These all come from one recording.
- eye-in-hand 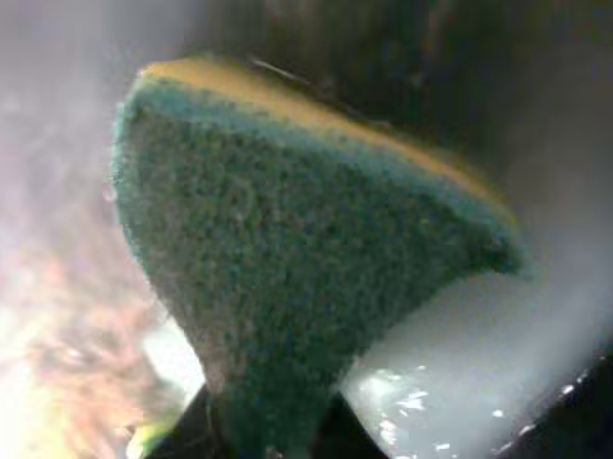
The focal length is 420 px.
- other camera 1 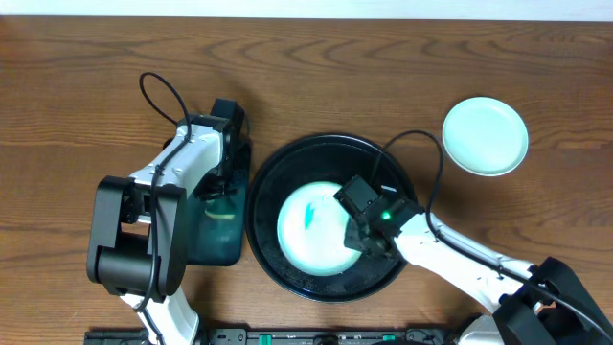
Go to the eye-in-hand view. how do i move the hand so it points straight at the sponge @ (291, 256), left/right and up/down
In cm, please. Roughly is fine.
0 centimeters right, then 4 centimeters up.
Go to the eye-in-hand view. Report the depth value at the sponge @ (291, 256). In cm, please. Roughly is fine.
7 centimeters.
